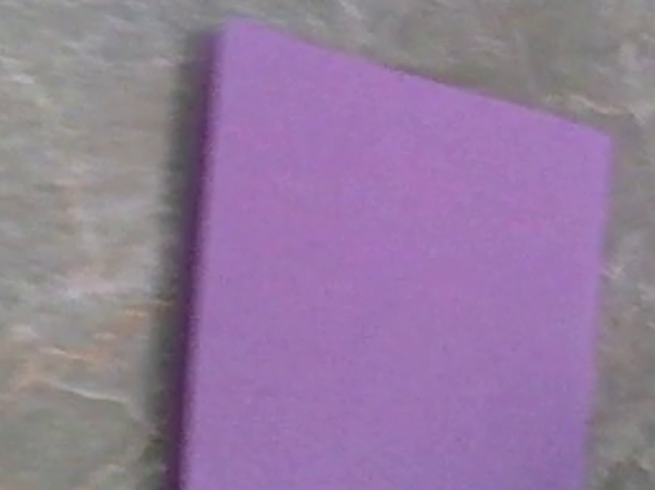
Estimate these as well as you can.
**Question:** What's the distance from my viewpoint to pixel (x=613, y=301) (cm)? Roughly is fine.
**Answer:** Roughly 21 cm.

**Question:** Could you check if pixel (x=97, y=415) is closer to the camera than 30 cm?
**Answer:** Yes

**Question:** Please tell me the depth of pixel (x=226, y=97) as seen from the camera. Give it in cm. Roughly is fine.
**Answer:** That's 15 cm.

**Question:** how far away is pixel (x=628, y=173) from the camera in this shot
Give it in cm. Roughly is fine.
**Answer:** Roughly 22 cm.

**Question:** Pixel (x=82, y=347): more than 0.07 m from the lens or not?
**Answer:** Yes

